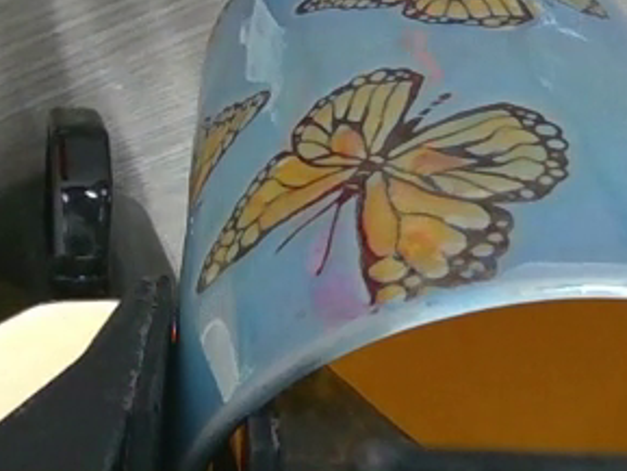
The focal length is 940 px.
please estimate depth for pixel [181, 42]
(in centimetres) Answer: 32.4 cm
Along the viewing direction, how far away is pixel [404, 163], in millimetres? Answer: 102 mm
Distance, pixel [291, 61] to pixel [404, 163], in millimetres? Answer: 32 mm
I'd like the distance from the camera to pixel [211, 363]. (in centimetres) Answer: 10.2 cm
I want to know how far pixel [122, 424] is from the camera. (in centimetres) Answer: 8.5 cm
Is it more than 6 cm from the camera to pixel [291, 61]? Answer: yep
